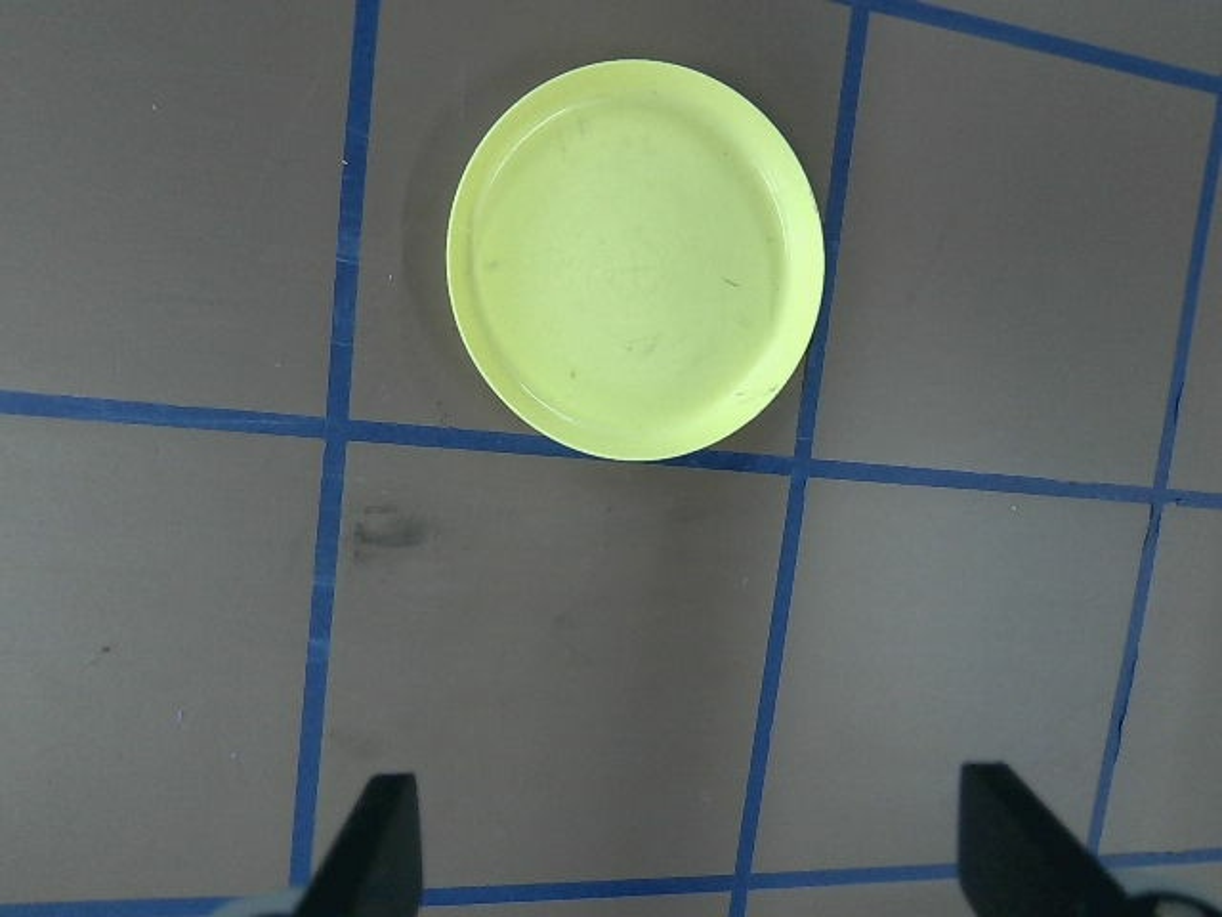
(1) need width of the yellow plate
(in cm) Number only.
Solution: 18.5
